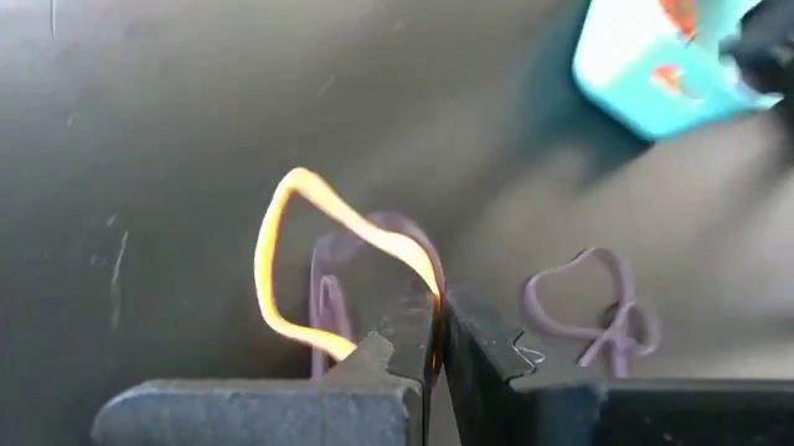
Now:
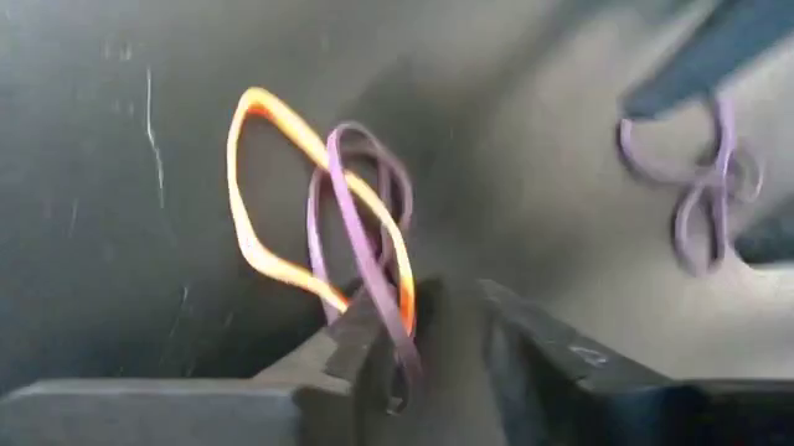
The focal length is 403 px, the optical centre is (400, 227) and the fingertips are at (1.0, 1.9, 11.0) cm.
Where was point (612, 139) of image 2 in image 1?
[518, 294]
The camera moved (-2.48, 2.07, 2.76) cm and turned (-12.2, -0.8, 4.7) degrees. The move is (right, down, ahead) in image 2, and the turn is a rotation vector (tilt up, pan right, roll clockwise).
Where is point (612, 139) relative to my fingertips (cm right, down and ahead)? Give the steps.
Same point in image 1: (518, 294)
Lens distortion: small
Corrected for the turn = (518, 294) rotated by (12.2, 0.8, -4.7) degrees = (525, 198)
Shift in x = 525 - 612 = -87 px
Pixels from centre = 525 - 400 = 125 px
Depth = (focal length * move right - pixels from centre * move ahead) / shift = (403 * (-2.48) - 125 * 2.76) / (-87) = (-999.44 - 345) / (-87) = -1344.44 / (-87) = 15.5 cm
Right of the camera = (x - centre x) * depth / focal length = (612 - 400) * 15.5 / 403 = 8.2 cm
Down from the camera = (y - centre y) * depth / focal length = (139 - 227) * 15.5 / 403 = -3.4 cm
Offset = (right, down, depth) - fingertips = (8.2, -3.4, 15.5) - (1.0, 1.9, 11.0) = (7.2, -5.3, 4.5) cm
Is that point where the fingertips would close? no
